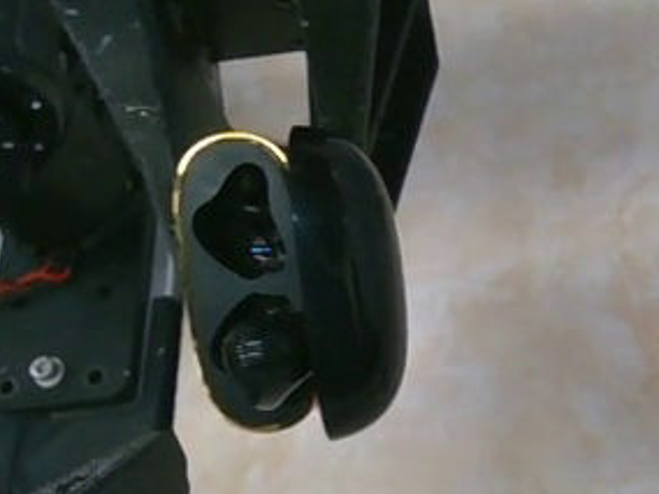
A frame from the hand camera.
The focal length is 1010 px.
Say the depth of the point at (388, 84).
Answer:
8 in
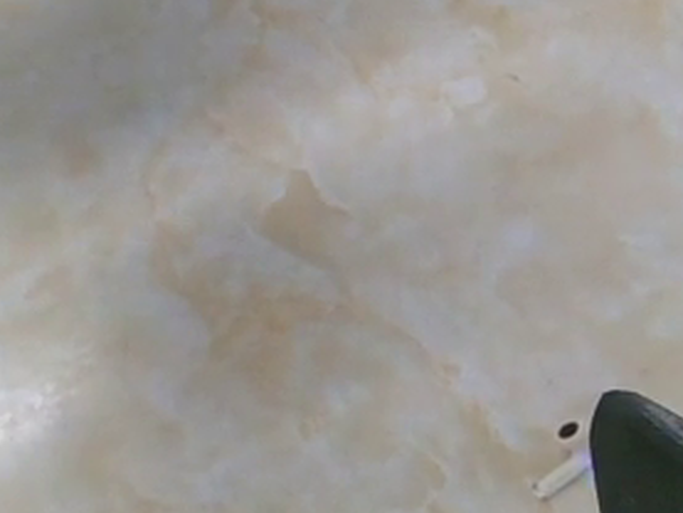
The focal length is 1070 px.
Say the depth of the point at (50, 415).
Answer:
15 in
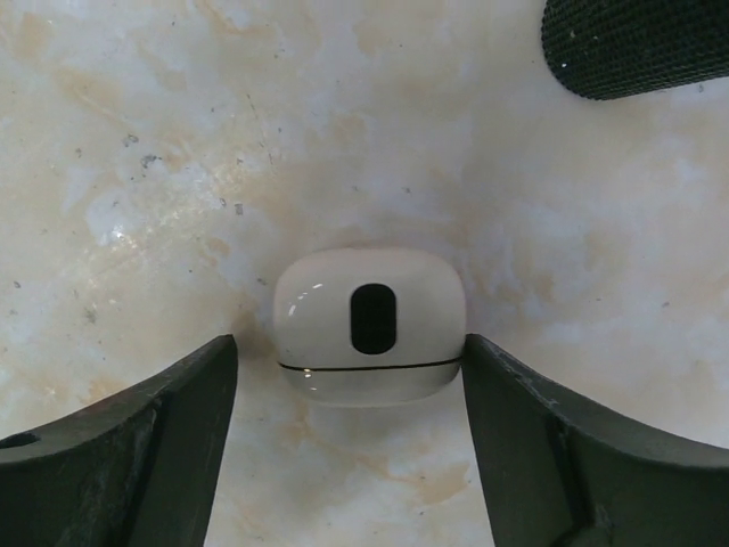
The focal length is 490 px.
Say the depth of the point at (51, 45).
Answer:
5 in
